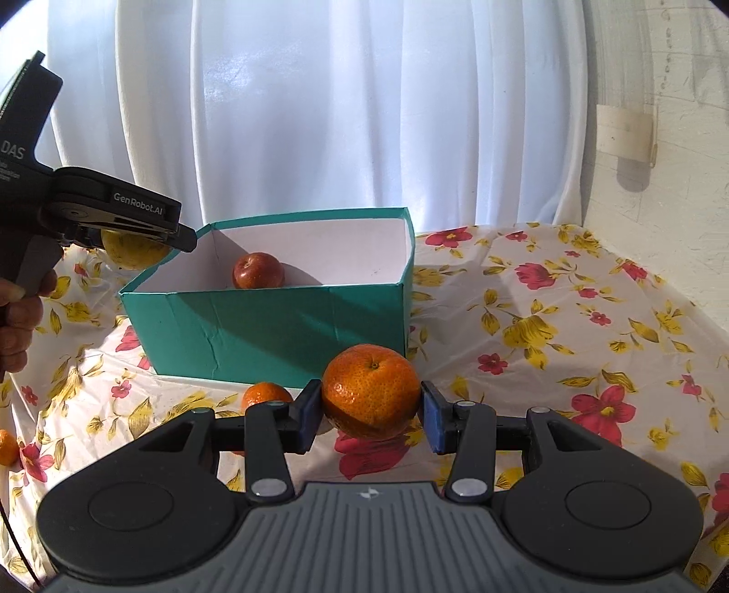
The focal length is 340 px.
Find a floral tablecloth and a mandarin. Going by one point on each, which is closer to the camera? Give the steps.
Floral tablecloth: at (570, 329), depth ≈ 35.2 cm
Mandarin: at (372, 392), depth ≈ 11.8 cm
Comparison: 11.8 < 35.2
Closer to the camera: mandarin
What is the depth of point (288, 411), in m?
0.10
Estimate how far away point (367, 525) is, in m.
0.05
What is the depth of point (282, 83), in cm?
44.2
